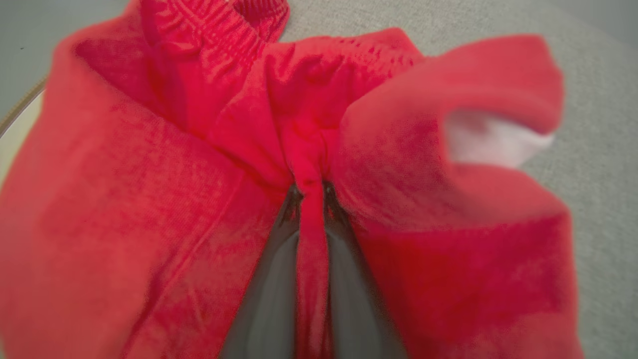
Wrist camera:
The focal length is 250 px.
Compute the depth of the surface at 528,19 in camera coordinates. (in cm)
13.8 centimeters from the camera.
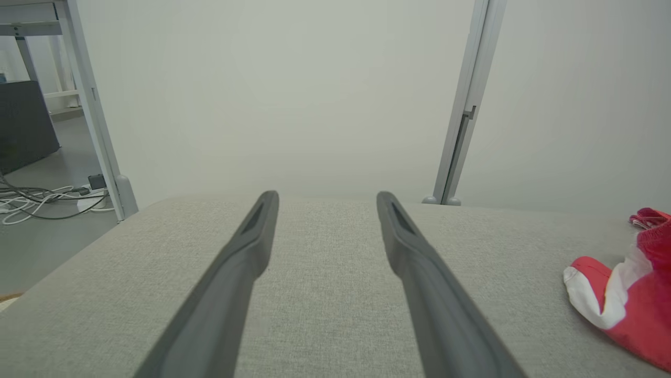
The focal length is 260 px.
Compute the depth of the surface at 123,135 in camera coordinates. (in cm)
73.9 centimeters from the camera.
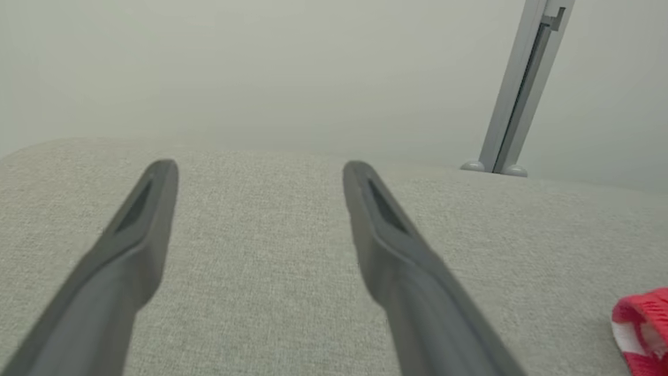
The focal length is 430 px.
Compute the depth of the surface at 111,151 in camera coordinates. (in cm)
43.4 centimeters from the camera.
